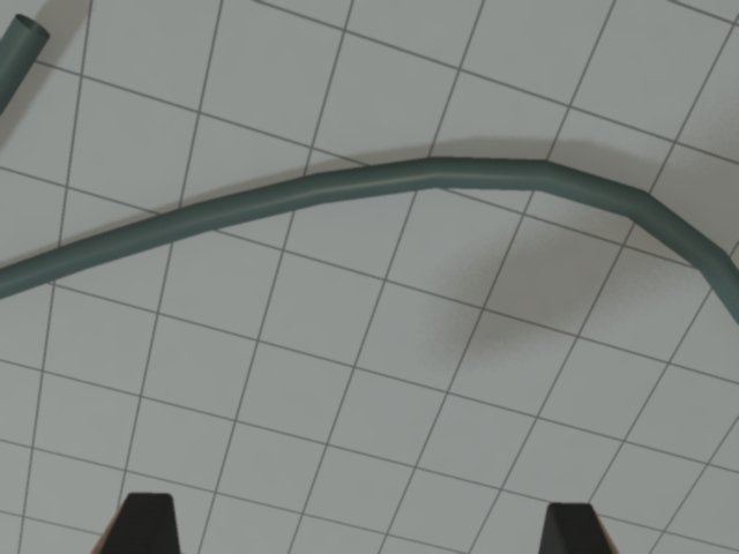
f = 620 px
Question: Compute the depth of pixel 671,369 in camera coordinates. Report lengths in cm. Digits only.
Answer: 15.6

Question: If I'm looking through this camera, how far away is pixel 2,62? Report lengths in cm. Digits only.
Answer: 12.2

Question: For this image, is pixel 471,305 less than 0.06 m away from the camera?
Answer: No

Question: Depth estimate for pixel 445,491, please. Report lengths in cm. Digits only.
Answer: 17.1

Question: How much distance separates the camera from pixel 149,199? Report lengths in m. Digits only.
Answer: 0.140

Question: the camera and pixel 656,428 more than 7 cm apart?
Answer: Yes

